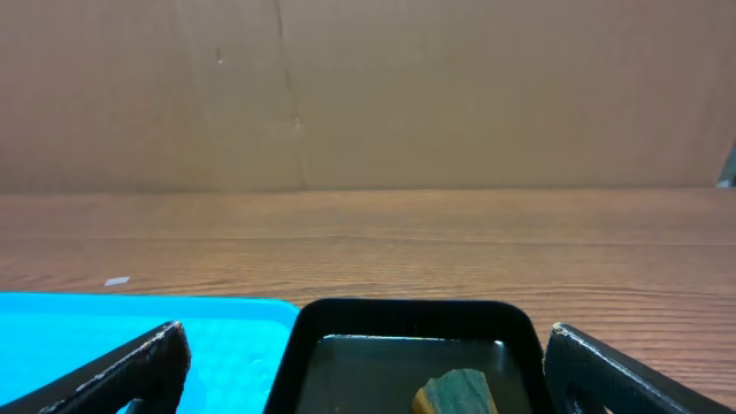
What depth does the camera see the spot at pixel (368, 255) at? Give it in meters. 0.462 m
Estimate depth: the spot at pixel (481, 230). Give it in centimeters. 50.0 cm
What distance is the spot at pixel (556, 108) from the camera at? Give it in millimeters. 557 mm
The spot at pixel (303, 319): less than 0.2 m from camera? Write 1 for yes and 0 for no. 0
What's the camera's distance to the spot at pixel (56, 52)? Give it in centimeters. 58.2 cm
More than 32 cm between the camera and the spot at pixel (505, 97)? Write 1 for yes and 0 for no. 1
